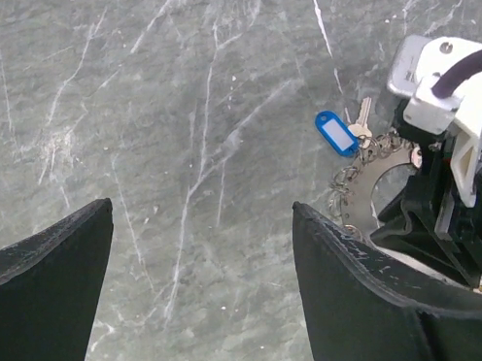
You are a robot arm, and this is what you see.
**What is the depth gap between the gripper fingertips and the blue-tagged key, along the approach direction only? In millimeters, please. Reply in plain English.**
In the gripper's forward direction, the gap from the tips to the blue-tagged key measures 179 mm.

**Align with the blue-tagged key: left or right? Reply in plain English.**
From the hand's current position, the blue-tagged key is to the right.

